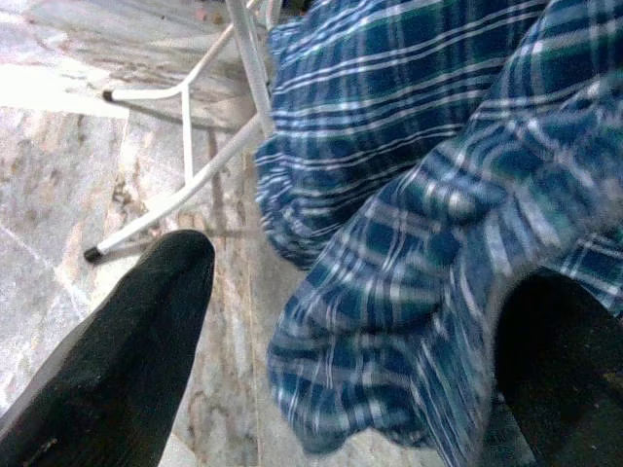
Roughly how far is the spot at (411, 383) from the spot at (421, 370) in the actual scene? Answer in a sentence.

The spot at (411, 383) and the spot at (421, 370) are 0.7 centimetres apart.

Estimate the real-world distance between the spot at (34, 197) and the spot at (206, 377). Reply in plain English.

Straight-line distance, the spot at (34, 197) to the spot at (206, 377): 51.2 centimetres.

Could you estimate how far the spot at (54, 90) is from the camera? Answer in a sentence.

The photo places the spot at (54, 90) at a depth of 95.5 centimetres.

